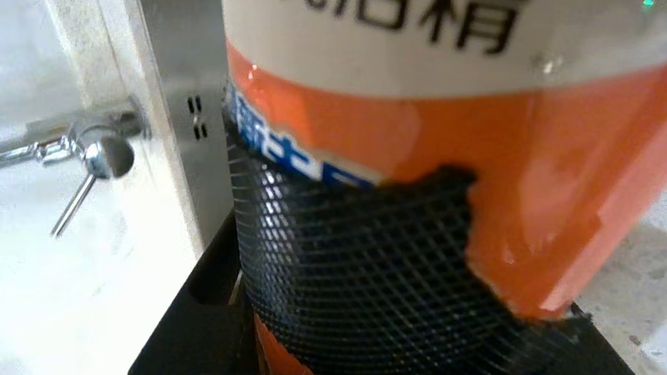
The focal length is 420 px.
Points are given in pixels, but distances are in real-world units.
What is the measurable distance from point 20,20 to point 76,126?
0.121 meters

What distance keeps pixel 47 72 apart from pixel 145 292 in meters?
0.339

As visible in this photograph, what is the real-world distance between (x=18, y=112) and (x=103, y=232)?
0.619 feet

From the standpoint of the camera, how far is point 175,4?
0.400 meters

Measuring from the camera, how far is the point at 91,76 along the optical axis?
0.437 m

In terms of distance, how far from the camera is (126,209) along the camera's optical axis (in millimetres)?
546

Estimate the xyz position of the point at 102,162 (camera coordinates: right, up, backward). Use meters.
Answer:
(-0.216, 0.023, -0.383)

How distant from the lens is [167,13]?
1.305 ft

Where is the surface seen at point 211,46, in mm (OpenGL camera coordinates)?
(-129, 148, -438)

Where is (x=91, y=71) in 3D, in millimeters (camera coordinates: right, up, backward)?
(-256, 123, -435)

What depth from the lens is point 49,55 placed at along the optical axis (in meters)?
0.423

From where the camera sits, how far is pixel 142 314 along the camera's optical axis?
63.0 cm

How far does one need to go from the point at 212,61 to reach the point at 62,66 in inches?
6.17

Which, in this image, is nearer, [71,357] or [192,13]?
[192,13]

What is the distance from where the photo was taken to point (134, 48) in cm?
39.4

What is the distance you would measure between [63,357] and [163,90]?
0.424m

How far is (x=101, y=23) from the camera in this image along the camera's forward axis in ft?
1.320

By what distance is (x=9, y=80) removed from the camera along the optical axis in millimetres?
409

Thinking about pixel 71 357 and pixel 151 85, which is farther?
pixel 71 357

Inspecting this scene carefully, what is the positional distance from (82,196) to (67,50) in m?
0.173
